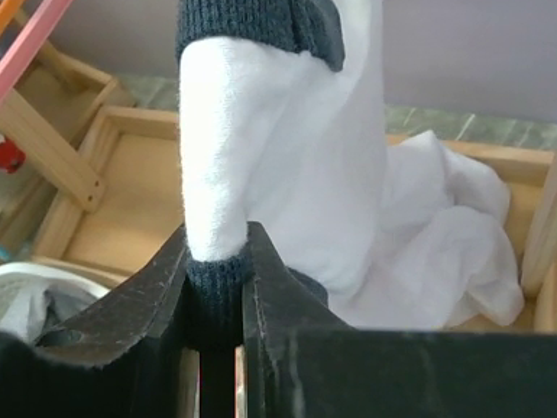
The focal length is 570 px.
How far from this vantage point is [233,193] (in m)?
0.107

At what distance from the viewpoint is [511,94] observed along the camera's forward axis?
640mm

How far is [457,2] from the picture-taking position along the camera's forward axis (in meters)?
0.552

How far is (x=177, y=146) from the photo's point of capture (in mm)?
756

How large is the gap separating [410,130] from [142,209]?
34.8 centimetres

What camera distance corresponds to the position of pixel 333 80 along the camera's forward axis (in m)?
0.156

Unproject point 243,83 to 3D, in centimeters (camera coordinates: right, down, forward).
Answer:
(-0.7, -2.4, 10.7)

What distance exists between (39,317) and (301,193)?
0.463 m

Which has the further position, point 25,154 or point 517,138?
point 517,138

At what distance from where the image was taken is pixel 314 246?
7.58 inches

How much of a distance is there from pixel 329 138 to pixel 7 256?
22.64 inches

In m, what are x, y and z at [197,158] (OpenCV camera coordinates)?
(-0.015, -0.010, 0.105)

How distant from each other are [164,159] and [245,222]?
66.0 centimetres

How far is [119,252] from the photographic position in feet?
2.306

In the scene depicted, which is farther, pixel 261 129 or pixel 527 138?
pixel 527 138

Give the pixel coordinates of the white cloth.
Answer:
(268, 149)

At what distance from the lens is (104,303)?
90 mm

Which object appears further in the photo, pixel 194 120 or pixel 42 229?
pixel 42 229
